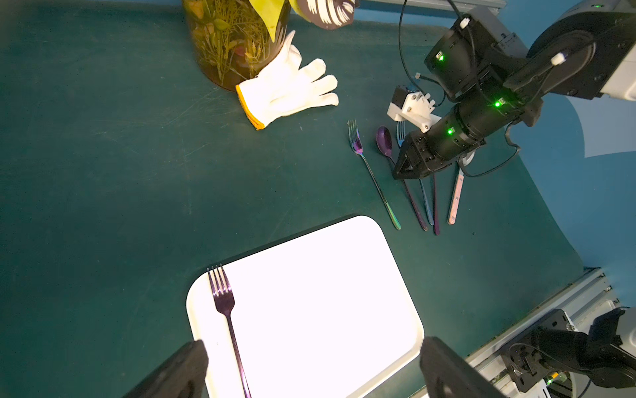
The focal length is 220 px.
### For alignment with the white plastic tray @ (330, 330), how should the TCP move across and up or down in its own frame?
The alignment correction needed for the white plastic tray @ (330, 330) in the gripper's own frame is 2.3 centimetres to the right and 19.7 centimetres down.

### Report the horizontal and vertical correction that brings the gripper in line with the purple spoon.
Just 13.3 centimetres to the right and 1.9 centimetres up.

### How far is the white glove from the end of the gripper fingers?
I'd put it at 38.7 centimetres.

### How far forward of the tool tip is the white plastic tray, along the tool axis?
Around 15.4 centimetres forward.

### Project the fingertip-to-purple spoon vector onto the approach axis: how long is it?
Roughly 38.0 centimetres.

